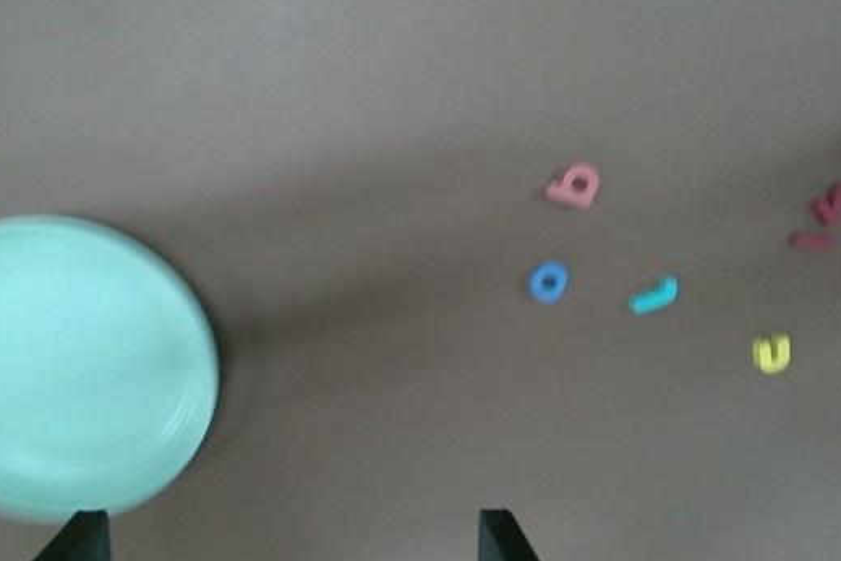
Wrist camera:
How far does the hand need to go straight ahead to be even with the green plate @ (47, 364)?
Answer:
0.236 m
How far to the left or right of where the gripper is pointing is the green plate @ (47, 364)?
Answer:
left: 0.175 m
